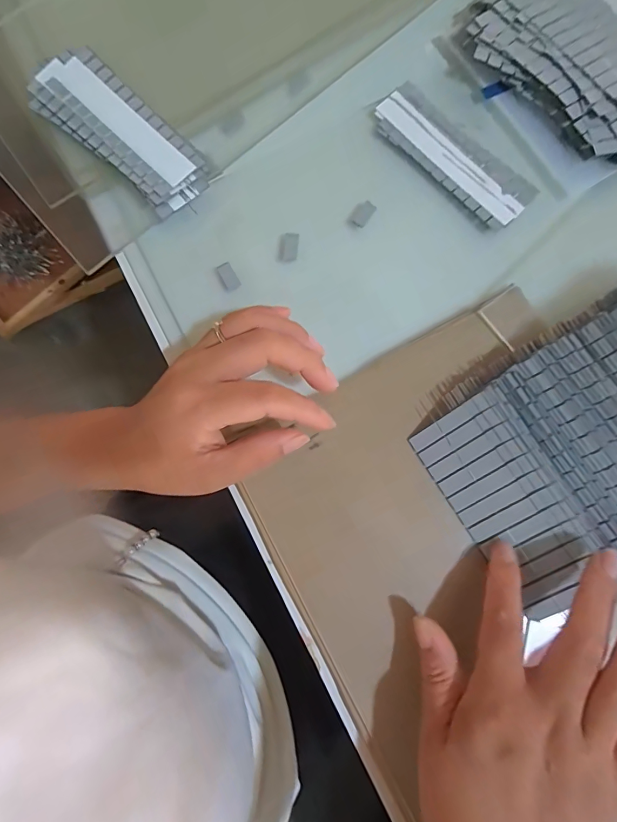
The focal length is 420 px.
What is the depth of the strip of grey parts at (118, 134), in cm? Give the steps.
Edges: (44, 64), (190, 202)
True size ≈ 13.9 cm
Size in the image = √((190 - 44)² + (202 - 64)²) = 201 px
Distance = focal length · true size / size in the image = 420 · 13.9 / 201 = 29.0 cm
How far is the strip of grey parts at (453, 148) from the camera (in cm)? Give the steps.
Edges: (385, 97), (520, 215)
True size ≈ 12.7 cm
Size in the image = √((520 - 385)² + (215 - 97)²) = 179 px
Distance = focal length · true size / size in the image = 420 · 12.7 / 179 = 29.8 cm
